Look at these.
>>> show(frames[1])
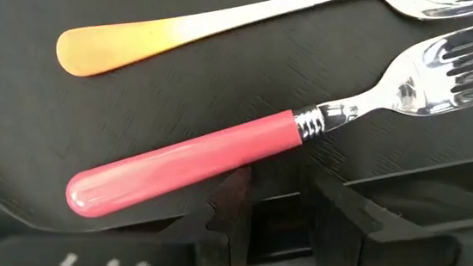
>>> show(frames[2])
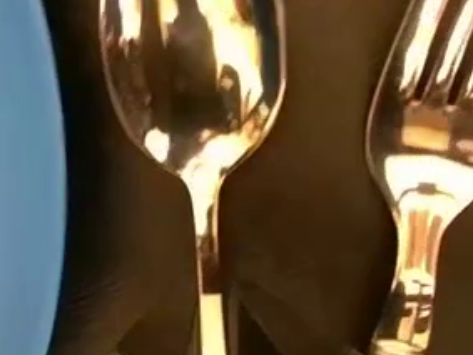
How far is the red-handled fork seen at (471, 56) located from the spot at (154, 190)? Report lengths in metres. 0.066 m
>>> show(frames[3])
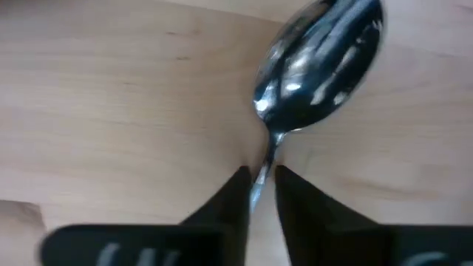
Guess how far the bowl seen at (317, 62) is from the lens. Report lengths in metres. 0.074 m
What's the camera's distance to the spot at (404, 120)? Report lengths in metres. 0.084 m
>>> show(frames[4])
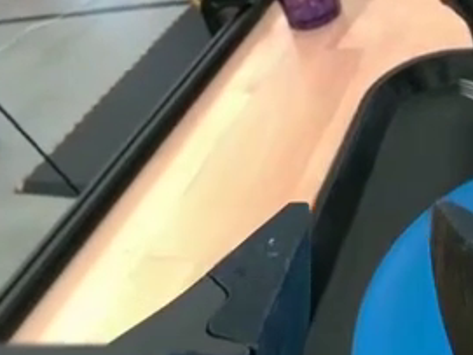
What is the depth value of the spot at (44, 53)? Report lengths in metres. 3.366 m
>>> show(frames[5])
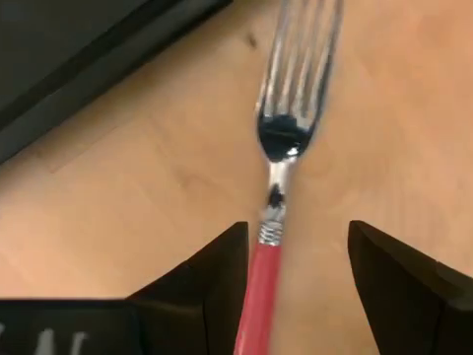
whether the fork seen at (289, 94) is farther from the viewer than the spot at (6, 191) No
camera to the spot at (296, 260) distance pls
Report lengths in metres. 0.144 m
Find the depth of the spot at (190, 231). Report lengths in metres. 0.145 m
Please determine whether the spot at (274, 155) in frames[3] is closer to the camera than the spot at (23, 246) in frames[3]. Yes
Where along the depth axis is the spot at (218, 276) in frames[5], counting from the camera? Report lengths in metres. 0.067 m
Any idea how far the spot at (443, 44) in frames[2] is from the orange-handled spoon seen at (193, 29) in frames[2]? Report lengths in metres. 0.046 m
